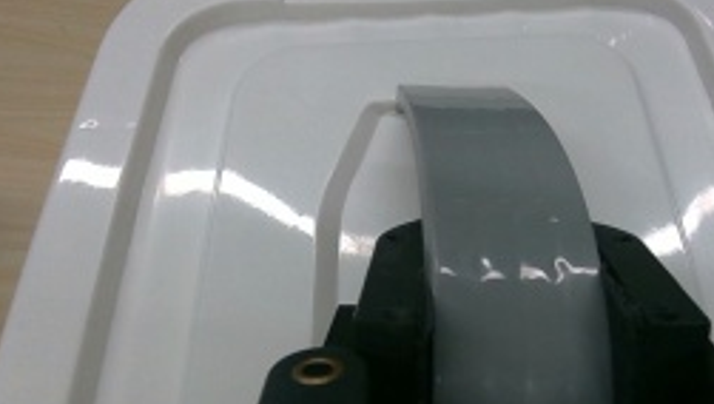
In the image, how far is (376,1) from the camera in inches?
8.56

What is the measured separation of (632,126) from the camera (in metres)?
0.185

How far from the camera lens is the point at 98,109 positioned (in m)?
0.204

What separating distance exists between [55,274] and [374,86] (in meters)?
0.107

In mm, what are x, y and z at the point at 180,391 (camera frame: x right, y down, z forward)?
(-43, 47, 160)

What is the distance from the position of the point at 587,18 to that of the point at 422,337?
0.174m

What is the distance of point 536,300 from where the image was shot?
0.261 ft

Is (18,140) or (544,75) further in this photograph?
(18,140)

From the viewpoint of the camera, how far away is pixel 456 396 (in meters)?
0.075

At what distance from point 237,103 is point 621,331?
0.163 metres

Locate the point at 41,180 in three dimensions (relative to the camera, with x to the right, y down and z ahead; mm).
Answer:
(-147, -10, 319)

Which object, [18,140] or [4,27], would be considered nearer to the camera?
[18,140]

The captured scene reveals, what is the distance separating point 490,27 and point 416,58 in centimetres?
2.9

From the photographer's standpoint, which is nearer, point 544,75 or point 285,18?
point 544,75

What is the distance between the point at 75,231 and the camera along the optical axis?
18.1 cm

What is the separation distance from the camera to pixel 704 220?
16.4cm

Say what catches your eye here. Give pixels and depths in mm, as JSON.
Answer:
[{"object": "white lid", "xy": [192, 217], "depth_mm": 191}]

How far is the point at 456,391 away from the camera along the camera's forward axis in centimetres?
7.5
